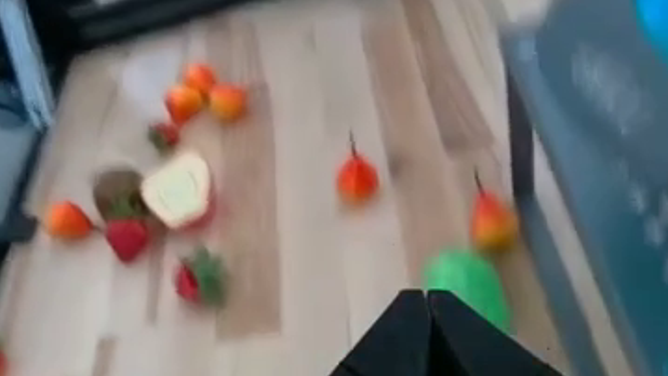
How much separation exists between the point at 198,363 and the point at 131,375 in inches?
1.87

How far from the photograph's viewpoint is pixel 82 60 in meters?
0.694

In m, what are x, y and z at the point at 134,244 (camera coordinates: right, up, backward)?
(-0.148, -0.043, -0.459)

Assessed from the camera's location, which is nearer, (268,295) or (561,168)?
(561,168)

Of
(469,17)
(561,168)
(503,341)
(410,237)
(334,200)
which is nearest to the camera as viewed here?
(503,341)

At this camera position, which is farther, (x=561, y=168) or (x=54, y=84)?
(x=54, y=84)

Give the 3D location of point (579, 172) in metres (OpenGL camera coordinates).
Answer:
(0.099, 0.006, -0.237)

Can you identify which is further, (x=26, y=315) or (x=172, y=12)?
(x=172, y=12)

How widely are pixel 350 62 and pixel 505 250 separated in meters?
0.250

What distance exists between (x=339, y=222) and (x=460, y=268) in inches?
4.27

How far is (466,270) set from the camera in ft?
1.169

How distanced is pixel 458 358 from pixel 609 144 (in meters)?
0.087

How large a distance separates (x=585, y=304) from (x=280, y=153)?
265mm

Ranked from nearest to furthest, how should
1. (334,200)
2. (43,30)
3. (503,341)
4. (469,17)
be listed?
1. (503,341)
2. (334,200)
3. (469,17)
4. (43,30)

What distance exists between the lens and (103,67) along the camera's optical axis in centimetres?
66.9

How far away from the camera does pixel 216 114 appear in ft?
1.790

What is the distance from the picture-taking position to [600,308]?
1.106 ft

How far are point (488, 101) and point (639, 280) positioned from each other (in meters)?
0.291

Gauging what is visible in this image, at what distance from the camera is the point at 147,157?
54.4 cm

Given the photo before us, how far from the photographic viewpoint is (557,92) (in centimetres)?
16.0

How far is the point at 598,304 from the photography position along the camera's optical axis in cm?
33.9

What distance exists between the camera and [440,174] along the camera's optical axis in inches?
17.22

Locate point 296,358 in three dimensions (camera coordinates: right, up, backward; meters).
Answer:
(-0.023, -0.106, -0.373)
